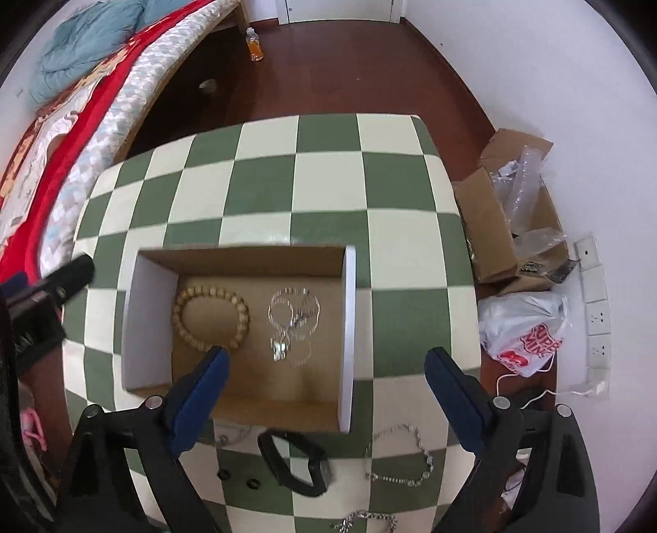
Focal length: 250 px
[request] Point to any box, then give the depth in cm.
[reply] (x=348, y=328), 15.3 cm
